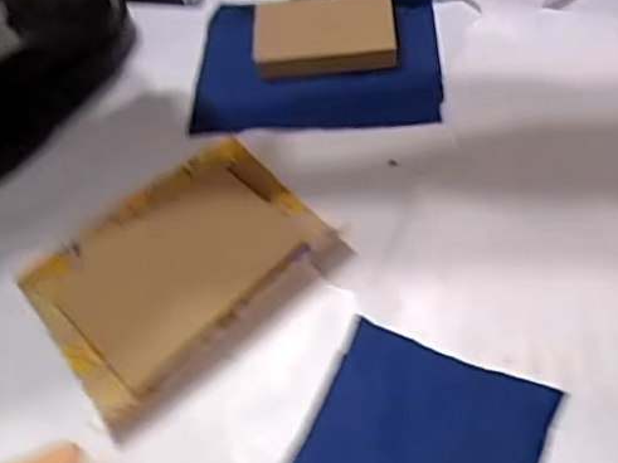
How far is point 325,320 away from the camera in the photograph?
1.451 ft

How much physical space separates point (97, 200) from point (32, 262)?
5.7cm

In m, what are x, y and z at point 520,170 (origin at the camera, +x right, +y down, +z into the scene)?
(0.143, -0.041, 0.480)

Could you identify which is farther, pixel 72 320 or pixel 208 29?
pixel 208 29

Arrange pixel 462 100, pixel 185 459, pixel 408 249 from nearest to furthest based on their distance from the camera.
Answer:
pixel 185 459 → pixel 408 249 → pixel 462 100

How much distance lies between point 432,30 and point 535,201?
0.552 ft

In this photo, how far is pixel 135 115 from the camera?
1.795ft

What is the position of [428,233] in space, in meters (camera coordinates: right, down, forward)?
(0.077, 0.001, 0.464)

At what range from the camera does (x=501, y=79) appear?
0.53 m

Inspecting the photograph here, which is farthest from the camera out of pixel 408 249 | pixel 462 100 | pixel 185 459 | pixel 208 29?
pixel 208 29

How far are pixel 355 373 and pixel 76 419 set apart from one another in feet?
0.53

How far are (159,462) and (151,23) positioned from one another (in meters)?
0.35

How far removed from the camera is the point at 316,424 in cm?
41.6

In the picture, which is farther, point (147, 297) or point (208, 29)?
point (208, 29)

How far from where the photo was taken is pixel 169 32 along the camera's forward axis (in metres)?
0.59

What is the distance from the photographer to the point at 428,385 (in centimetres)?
41.6

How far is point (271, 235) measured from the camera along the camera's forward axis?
18.72 inches

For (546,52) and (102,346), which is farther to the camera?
(546,52)

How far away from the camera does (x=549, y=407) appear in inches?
15.63

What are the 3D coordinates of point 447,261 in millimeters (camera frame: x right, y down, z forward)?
(87, 18, 453)

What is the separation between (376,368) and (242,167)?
17.0cm

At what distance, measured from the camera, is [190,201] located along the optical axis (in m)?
0.49

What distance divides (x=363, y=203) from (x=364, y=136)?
2.30 inches
